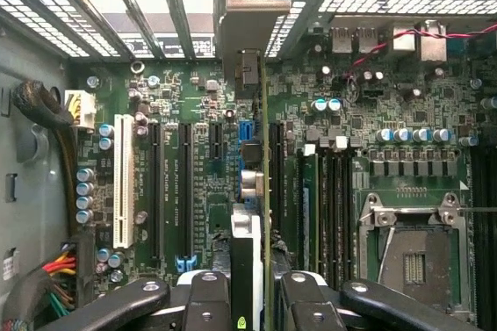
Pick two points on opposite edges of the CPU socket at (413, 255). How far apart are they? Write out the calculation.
Real size ≈ 7.7 cm
Opposite edges: (358, 257), (466, 255)
Apparent size = √((466 − 358)² + (257 − 255)²) = 108 px
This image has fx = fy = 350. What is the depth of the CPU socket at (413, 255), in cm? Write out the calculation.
Distance from the camera = focal length × real size / apparent size = 350 × 7.7 / 108 = 25.0 cm
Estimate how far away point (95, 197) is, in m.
0.233
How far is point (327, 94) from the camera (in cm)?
24.2
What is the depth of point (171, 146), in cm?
23.7
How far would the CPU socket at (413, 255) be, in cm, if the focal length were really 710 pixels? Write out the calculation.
Distance from the camera = focal length × real size / apparent size = 710 × 7.7 / 108 = 50.6 cm
